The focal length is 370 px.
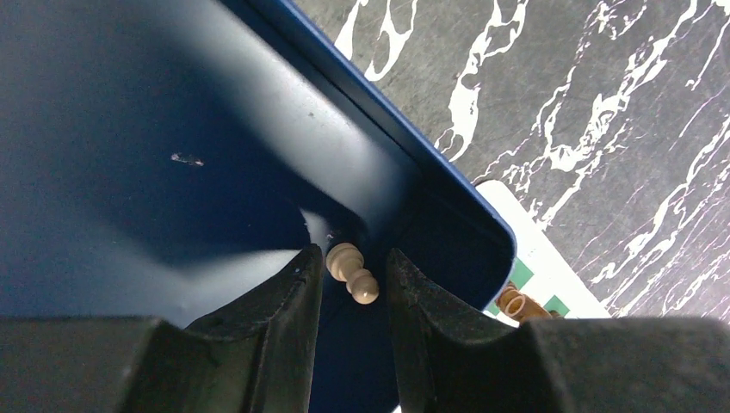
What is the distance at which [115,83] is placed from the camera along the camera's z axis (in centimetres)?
10.3

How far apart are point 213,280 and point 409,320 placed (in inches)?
3.51

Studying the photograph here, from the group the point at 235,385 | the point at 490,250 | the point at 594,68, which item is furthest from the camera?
the point at 594,68

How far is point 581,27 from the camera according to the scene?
0.166 meters

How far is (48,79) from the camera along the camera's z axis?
0.317 feet

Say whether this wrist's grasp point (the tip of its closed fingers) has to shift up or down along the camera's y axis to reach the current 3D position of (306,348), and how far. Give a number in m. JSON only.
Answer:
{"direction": "down", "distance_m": 0.021}

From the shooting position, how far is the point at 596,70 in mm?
181

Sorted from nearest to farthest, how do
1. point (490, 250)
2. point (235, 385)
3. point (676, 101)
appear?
point (235, 385) → point (490, 250) → point (676, 101)

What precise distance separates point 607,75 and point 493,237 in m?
0.127

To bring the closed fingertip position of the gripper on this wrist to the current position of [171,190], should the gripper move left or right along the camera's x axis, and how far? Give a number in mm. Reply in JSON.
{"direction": "left", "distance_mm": 59}

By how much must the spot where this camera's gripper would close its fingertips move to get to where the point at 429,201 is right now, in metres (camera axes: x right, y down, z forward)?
(0.033, -0.021, 0.013)

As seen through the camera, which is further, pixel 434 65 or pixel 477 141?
pixel 477 141

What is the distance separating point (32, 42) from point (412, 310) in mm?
114

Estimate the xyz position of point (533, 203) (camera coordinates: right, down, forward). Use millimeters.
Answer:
(98, -4, 207)

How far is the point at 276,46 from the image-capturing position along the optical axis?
4.54 inches

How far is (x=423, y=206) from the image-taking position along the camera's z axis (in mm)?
164

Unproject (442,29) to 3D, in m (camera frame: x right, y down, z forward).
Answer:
(0.032, -0.068, 0.138)

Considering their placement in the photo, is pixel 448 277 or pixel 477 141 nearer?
pixel 448 277

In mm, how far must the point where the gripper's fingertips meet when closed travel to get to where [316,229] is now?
18

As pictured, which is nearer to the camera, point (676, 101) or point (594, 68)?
point (594, 68)

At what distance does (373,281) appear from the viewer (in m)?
0.141

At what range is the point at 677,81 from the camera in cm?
21.3

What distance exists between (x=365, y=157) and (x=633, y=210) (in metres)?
0.219

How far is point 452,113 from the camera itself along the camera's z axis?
0.515ft

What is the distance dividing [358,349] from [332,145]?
82 mm

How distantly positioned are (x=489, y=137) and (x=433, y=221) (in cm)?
5.1

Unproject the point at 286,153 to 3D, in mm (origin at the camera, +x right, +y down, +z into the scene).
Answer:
(-26, -20, 132)
